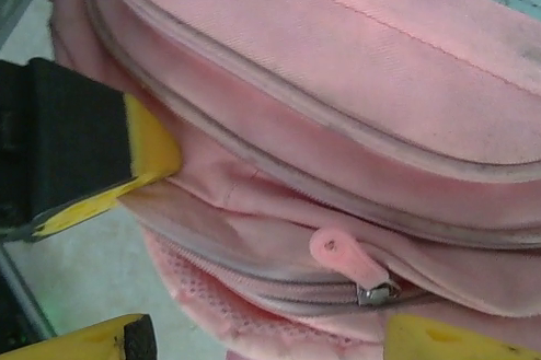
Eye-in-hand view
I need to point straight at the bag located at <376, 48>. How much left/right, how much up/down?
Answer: right: 3.5 centimeters, then up: 4.9 centimeters
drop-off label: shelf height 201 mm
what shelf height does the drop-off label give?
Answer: the label gives a shelf height of 201 mm.
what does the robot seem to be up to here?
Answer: it seems to be reaching for a pink bag, maybe to work its zipper.
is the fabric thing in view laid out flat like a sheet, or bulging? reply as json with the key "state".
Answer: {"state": "bulging"}
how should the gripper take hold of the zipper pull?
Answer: pinch the pull tab gently across its flat sides and draw it along the line of the zip without yanking on the fabric.
